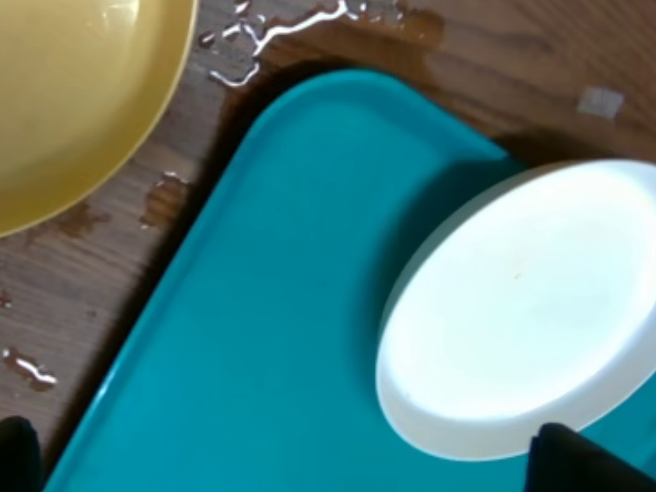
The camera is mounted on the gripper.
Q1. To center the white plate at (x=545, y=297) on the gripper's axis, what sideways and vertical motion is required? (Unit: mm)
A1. right: 143 millimeters and down: 100 millimeters

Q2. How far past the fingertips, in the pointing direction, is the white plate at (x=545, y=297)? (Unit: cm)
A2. 20.6 centimeters

